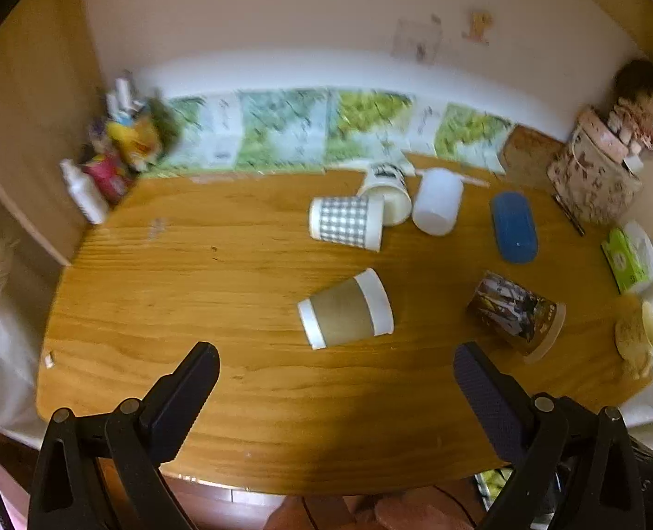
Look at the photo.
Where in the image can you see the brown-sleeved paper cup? (346, 309)
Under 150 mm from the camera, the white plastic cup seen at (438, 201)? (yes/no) no
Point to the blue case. (514, 227)
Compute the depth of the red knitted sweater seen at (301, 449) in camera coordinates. I can't answer that: there isn't a red knitted sweater in the photo.
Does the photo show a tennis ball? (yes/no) no
